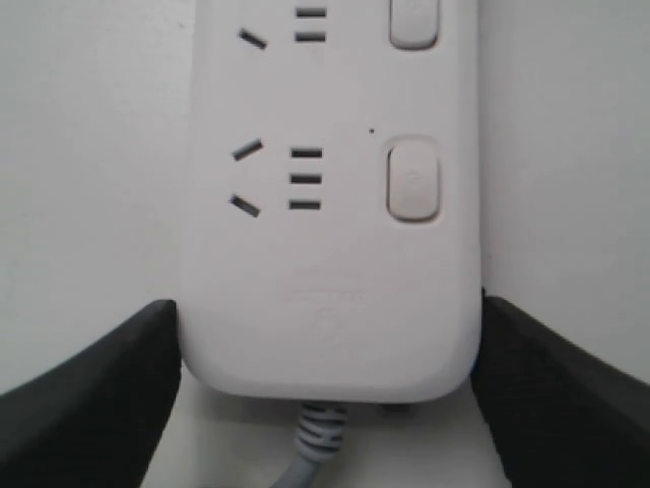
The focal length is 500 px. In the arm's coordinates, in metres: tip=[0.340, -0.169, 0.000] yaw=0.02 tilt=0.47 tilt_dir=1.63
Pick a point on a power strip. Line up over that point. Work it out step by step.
Power strip: pixel (325, 255)
Spot straight below the gripper: (329, 354)
Offset right in the picture ~ -0.002 m
Offset up in the picture ~ 0.023 m
Picture right, in the arm's axes = (cos(yaw), sin(yaw)) = (cos(0.02), sin(0.02)) = (1.000, 0.020)
Picture up, in the arm's axes = (-sin(yaw), cos(yaw)) = (-0.020, 1.000)
Move = offset right * picture right + offset up * picture up = -0.002 * (1.000, 0.020) + 0.023 * (-0.020, 1.000) = (-0.002, 0.023) m
New position = tip + move = (0.340, -0.169) + (-0.002, 0.023) = (0.338, -0.146) m
Length of the move = sqrt((-0.002)**2 + 0.023**2) = 0.023 m
Lined up before the move (within 0.02 m)? 0.023 >= 0.02, so no
